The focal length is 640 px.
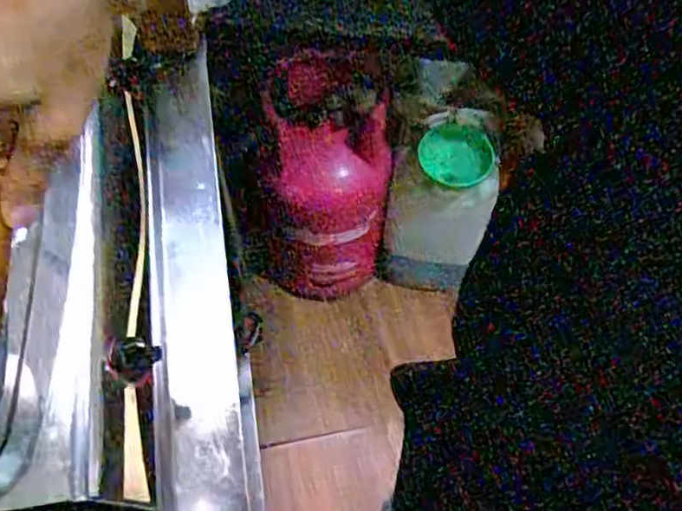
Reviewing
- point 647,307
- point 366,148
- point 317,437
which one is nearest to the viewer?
point 647,307

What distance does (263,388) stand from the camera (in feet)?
4.582

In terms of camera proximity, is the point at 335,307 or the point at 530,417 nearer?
the point at 530,417

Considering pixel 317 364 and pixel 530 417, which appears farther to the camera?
pixel 317 364

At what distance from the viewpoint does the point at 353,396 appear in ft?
4.808

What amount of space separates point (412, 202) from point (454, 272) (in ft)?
0.701

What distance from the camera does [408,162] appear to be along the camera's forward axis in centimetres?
137.4

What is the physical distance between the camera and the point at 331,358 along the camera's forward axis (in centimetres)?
144.5

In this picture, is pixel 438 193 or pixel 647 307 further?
pixel 438 193

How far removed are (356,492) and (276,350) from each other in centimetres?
36.3

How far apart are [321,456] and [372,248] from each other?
48.0 cm

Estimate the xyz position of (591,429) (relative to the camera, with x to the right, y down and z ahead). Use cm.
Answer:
(18.4, 12.7, 47.3)

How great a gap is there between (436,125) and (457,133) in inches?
2.24

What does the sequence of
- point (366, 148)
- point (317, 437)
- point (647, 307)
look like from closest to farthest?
point (647, 307) → point (366, 148) → point (317, 437)

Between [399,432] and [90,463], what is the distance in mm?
976

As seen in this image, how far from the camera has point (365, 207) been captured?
54.38 inches

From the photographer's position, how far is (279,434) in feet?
4.642

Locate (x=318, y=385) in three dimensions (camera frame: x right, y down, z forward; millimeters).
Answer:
(-51, 293, 1442)

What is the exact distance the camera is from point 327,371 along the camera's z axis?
1.444 m

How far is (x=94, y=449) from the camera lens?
1.966 feet

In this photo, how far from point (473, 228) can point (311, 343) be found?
0.447m

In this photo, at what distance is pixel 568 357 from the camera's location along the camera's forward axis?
1.576ft

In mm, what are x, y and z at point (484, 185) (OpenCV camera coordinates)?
(310, -150, 1385)
